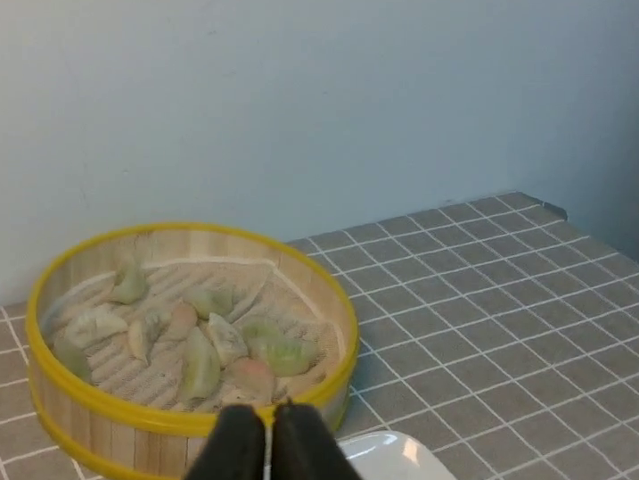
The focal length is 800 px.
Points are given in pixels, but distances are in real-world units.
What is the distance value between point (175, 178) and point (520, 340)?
36.1 centimetres

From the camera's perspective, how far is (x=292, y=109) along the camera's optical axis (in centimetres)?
78.1

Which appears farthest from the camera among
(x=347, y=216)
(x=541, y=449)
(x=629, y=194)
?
(x=629, y=194)

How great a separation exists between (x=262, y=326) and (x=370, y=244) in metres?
0.262

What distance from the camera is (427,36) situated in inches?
32.83

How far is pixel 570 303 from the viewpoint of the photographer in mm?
854

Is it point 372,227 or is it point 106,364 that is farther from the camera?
point 372,227

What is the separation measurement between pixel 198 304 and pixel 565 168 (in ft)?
2.042

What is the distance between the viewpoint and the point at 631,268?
0.943m

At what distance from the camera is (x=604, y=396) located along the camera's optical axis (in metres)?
0.729

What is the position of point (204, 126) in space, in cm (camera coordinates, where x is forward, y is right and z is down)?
(73.2, -10.5, -10.4)

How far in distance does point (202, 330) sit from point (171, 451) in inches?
5.38

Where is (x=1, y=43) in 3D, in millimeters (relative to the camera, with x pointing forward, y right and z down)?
(588, -236, -146)

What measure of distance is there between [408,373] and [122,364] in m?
0.252

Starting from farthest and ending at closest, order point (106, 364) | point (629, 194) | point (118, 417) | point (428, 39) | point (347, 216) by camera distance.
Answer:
point (629, 194)
point (347, 216)
point (428, 39)
point (106, 364)
point (118, 417)

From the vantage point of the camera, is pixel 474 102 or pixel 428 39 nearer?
pixel 428 39

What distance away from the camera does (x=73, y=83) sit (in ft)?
2.089

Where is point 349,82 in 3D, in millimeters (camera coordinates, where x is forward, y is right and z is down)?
(805, 29, -155)

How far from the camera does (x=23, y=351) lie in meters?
0.651

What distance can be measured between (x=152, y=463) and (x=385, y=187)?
0.474 meters

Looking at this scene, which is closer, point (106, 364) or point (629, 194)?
point (106, 364)

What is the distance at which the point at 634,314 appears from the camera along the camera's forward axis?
2.809 ft

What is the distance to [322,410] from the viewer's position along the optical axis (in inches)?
22.86
